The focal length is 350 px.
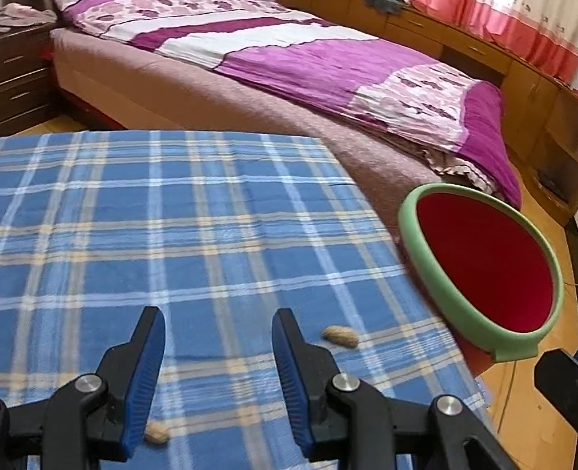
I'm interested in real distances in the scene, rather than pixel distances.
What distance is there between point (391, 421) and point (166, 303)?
8.54 inches

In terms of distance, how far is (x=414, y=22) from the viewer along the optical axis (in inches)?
97.61

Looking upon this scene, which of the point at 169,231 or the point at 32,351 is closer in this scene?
the point at 32,351

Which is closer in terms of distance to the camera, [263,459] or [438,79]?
[263,459]

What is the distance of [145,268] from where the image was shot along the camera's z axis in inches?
10.64

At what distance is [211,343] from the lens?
0.24m

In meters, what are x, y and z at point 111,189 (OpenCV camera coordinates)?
(-0.182, -0.047, 0.329)

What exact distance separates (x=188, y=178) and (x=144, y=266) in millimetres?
137

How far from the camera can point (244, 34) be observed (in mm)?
1319

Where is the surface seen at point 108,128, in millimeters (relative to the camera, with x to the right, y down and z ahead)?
(-731, -442, 1259)

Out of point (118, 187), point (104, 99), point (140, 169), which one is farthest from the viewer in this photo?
point (104, 99)

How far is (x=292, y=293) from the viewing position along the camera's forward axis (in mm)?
292

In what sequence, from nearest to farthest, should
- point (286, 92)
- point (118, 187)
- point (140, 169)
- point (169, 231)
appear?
point (169, 231) → point (118, 187) → point (140, 169) → point (286, 92)

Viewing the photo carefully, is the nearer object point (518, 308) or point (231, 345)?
point (231, 345)

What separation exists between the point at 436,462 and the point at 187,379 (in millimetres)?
187

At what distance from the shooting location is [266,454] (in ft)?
0.62

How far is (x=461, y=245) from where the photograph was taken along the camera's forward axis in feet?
1.63

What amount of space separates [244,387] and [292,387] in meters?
0.15

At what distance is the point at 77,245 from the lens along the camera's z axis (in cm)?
26.5

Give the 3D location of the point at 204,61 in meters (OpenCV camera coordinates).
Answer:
(-0.246, -0.544, 0.981)

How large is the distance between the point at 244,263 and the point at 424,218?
10.80 inches

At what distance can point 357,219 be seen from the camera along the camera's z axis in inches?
15.50

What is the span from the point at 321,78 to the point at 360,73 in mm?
294
